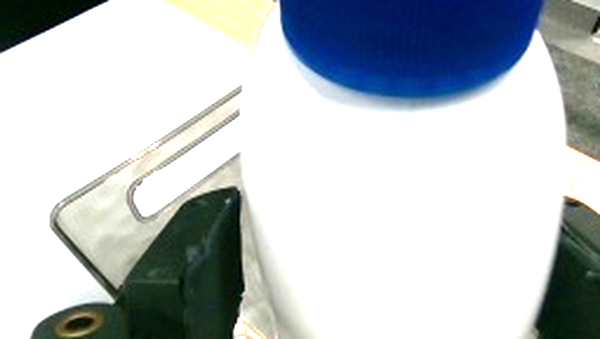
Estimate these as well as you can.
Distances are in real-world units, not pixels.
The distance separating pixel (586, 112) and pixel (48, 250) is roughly 1.286 m.
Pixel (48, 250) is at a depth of 0.308 m.
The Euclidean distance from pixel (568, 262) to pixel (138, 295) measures 0.066 m.
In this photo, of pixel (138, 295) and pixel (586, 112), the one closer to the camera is pixel (138, 295).
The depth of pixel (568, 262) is 0.079 m.
